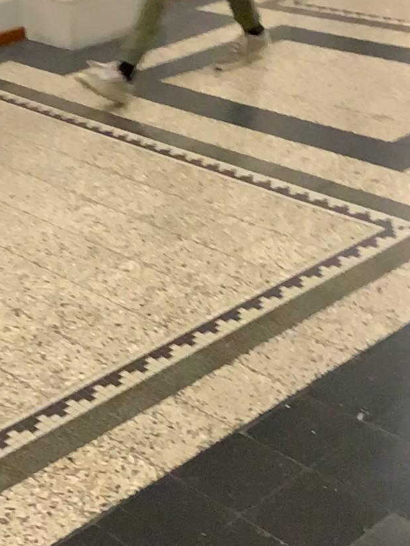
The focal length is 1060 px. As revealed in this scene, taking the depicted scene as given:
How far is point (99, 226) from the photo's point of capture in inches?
130

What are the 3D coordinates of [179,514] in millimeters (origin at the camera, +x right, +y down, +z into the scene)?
(-51, 467, 2041)

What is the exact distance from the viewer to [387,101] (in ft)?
13.8

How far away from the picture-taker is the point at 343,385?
7.96 ft

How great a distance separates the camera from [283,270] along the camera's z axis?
118 inches

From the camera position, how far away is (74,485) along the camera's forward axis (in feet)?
7.01

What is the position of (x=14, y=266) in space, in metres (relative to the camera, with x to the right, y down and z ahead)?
(-0.56, -0.02, 3.08)

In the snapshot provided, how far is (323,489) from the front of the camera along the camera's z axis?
82.4 inches

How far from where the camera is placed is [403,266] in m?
2.99

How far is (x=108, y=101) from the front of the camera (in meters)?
4.35

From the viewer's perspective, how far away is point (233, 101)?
4254 mm

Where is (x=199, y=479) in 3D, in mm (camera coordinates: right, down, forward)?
(-13, 418, 2134)
